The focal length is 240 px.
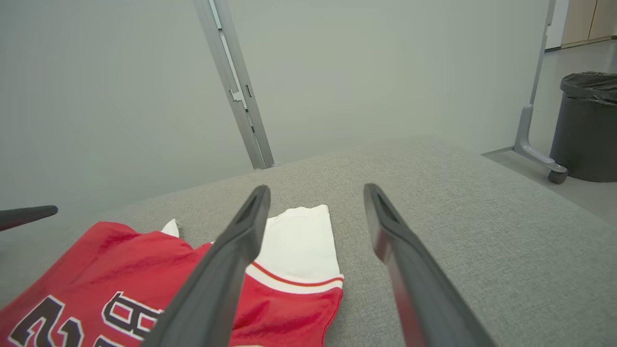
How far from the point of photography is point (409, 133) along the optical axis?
2.762ft

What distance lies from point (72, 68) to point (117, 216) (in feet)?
1.562

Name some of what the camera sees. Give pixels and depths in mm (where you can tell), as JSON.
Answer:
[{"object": "white sleeve", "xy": [299, 241], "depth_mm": 266}, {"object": "black bin", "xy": [585, 125]}]

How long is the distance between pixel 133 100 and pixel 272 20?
0.446m

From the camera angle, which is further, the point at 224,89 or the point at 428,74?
the point at 428,74

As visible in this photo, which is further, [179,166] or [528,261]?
[179,166]

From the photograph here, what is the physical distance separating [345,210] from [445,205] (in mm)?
124

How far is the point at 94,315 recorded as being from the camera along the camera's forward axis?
0.192 m

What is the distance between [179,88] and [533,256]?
79.3 centimetres

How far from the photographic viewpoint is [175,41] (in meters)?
0.608

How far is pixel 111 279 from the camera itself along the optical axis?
22.4 cm

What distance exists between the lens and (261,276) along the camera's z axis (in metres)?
0.225

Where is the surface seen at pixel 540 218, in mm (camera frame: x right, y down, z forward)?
(258, 51, 252)

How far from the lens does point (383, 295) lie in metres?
0.209

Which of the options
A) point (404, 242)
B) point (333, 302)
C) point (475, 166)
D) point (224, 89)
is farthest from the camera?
point (224, 89)

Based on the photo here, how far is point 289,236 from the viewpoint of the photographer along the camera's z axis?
0.273 m

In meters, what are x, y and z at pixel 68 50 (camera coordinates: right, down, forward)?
(-0.618, -0.315, 0.574)

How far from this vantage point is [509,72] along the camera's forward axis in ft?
2.608
